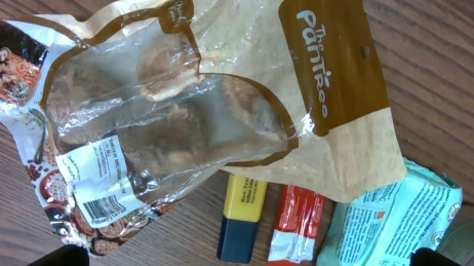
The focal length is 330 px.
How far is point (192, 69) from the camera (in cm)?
16.7
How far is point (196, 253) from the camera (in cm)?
24.3
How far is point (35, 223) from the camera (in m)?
0.23
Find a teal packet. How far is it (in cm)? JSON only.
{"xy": [393, 223], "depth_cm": 21.3}
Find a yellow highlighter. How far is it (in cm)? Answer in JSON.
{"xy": [245, 193], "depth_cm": 21.3}
